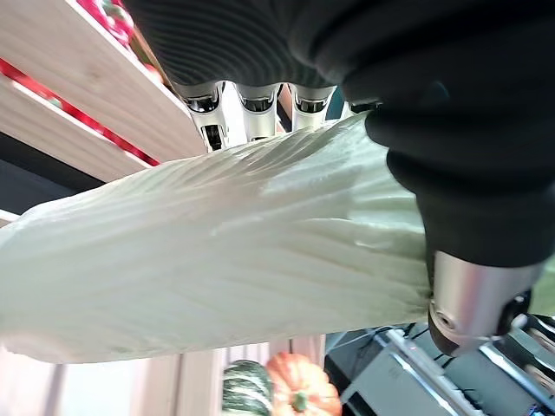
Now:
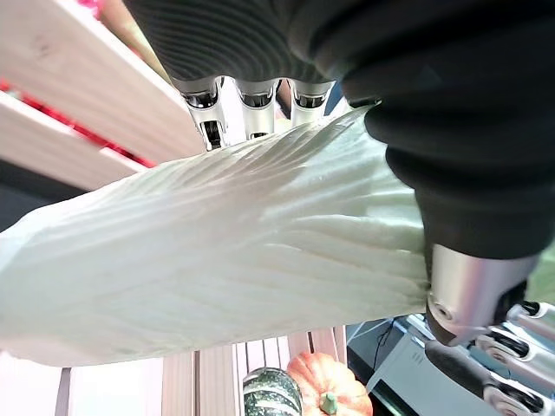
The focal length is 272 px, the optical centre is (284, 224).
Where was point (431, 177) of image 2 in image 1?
on the gripper
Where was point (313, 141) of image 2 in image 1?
moved
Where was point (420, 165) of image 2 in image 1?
on the gripper
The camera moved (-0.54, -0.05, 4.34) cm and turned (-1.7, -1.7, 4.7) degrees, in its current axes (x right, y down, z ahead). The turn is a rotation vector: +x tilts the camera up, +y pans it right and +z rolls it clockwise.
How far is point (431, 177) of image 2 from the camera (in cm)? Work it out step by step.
Same point in image 1: it moves with the camera, so can't triangulate
Depth by eye ~ 6.0 cm
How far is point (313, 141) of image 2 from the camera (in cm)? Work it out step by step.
Same point in image 1: it moved, so can't triangulate
Depth by eye ~ 9.1 cm
